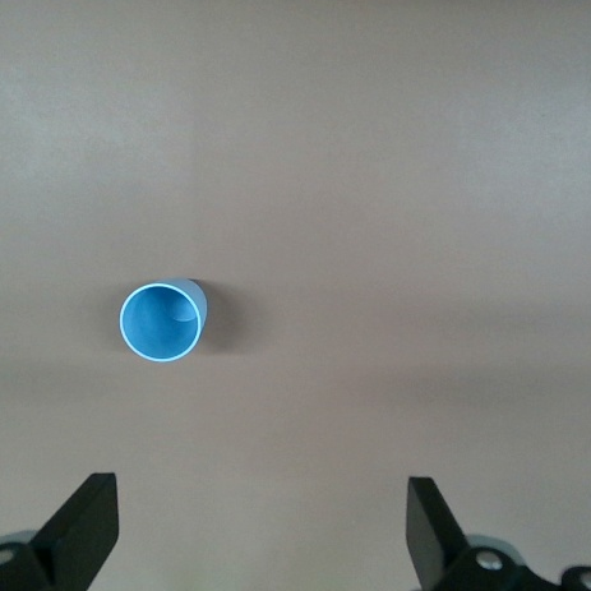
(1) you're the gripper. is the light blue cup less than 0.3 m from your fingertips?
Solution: No
